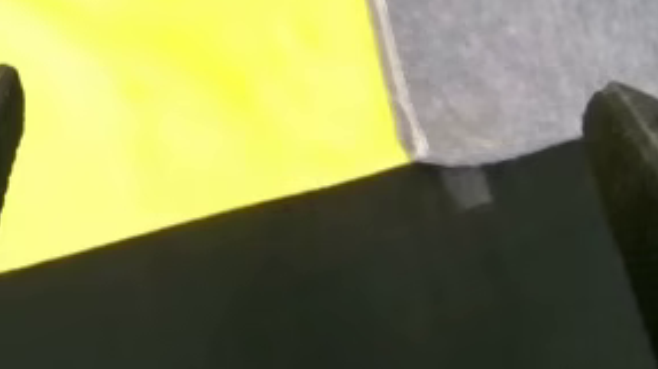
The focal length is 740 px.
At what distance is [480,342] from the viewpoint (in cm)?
34.7

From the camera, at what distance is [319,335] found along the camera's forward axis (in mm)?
328

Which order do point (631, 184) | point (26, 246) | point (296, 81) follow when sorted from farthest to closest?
point (296, 81) > point (26, 246) > point (631, 184)

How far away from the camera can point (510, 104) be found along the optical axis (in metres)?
0.353

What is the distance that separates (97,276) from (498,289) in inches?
7.12

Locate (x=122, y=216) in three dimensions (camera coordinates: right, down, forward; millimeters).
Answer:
(-88, 14, 306)

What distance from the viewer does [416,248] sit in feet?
1.124

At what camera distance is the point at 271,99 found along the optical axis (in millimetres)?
327

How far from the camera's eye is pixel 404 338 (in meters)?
0.338

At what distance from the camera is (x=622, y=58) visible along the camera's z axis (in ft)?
1.212

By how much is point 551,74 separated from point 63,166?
226mm

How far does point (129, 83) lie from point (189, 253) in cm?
7.8

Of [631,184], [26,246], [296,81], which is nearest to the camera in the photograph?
[631,184]

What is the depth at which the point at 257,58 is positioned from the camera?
0.326 meters

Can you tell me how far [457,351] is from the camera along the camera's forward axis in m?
0.344

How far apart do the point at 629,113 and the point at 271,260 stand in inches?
8.78

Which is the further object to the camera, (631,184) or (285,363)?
(285,363)

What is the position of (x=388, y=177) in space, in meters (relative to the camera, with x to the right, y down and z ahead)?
(0.026, -0.003, 0.342)

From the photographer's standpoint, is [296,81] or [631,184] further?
[296,81]

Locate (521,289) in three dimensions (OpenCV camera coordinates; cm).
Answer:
(8.7, 4.8, 35.4)

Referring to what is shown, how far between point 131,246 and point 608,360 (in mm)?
226

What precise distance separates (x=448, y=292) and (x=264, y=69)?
13.0 centimetres

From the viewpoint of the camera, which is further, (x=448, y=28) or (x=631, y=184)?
(x=448, y=28)
